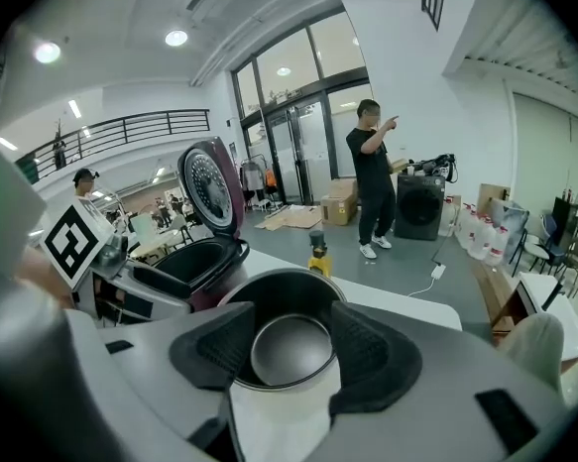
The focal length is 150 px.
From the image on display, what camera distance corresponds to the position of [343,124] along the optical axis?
2388mm

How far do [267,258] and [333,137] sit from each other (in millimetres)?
2950

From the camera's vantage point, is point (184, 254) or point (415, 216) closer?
point (184, 254)

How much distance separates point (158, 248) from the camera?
118.4 centimetres

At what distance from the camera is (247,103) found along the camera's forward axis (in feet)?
10.689

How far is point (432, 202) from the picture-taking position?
53.74 inches

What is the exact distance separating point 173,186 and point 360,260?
20.776ft

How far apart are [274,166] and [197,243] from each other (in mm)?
3607

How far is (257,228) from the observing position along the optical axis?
10.164 feet

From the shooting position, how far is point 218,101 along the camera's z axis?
3.309m

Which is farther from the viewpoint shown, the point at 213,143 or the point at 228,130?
the point at 228,130

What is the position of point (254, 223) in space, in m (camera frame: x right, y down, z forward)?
(-0.799, -0.170, 3.395)

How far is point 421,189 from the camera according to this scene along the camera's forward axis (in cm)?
140.2

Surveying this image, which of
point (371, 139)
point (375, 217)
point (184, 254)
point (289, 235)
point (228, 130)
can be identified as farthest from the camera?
point (228, 130)

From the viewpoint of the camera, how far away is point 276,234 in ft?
8.732

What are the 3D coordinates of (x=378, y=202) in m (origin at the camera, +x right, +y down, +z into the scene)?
(0.872, -0.275, 1.316)

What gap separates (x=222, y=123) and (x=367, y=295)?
16.740ft

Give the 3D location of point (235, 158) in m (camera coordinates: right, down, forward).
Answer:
(-1.544, -2.082, 3.918)

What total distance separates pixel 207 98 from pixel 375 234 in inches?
230.29

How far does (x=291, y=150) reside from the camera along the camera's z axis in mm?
3233

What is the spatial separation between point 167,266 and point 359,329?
1.749 feet

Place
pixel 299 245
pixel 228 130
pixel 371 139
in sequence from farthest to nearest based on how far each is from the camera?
1. pixel 228 130
2. pixel 299 245
3. pixel 371 139
